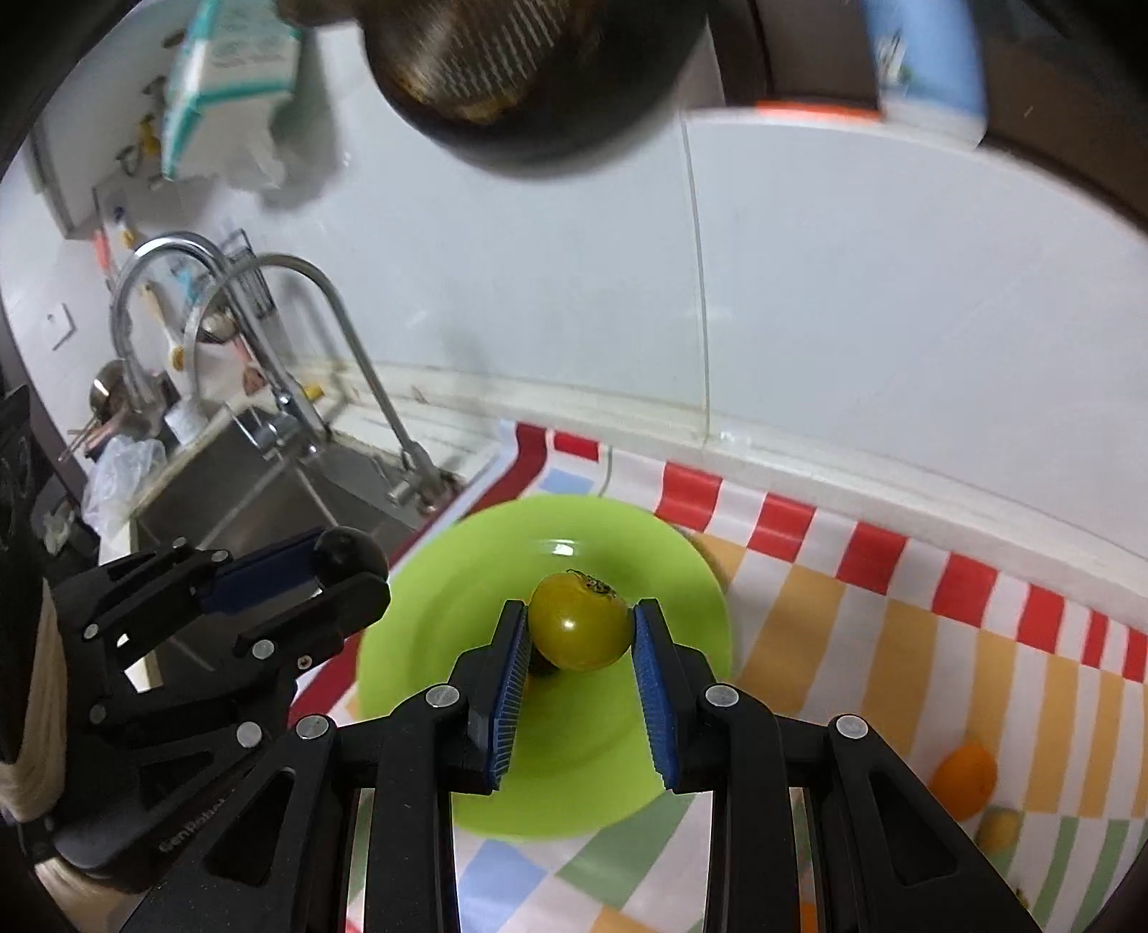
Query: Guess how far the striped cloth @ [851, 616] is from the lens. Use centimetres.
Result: Roughly 22 cm
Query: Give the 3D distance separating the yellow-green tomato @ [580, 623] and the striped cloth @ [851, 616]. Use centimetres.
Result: Roughly 20 cm
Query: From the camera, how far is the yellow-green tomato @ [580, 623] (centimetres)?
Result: Roughly 11 cm
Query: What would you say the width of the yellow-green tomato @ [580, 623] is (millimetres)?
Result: Roughly 29 mm
